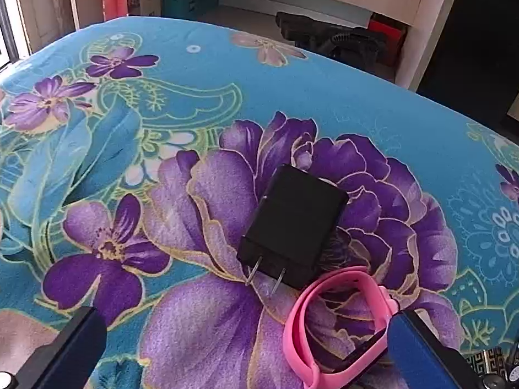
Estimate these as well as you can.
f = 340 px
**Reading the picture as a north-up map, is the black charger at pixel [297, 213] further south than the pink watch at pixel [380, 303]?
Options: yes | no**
no

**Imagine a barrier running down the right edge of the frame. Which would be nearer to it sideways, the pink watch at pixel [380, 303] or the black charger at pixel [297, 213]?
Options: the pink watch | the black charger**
the pink watch

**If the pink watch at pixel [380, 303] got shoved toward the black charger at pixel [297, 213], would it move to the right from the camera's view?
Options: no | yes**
no

